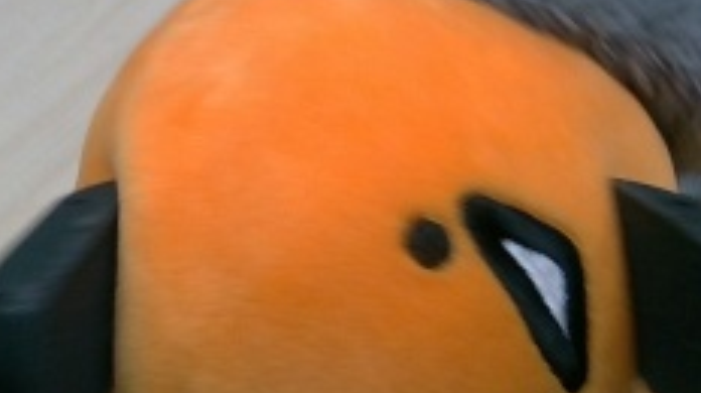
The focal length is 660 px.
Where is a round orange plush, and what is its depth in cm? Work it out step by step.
Location: (339, 116)
Opposite edges: (122, 249), (620, 249)
Span in pixels = 620 − 122 = 498 px
Real span ≈ 6.4 cm
Distance from the camera = focal length × real span ÷ span in pixels = 660 × 6.4 ÷ 498 = 8.5 cm
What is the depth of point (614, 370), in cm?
8.4
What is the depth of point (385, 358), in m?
0.075
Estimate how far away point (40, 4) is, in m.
0.335
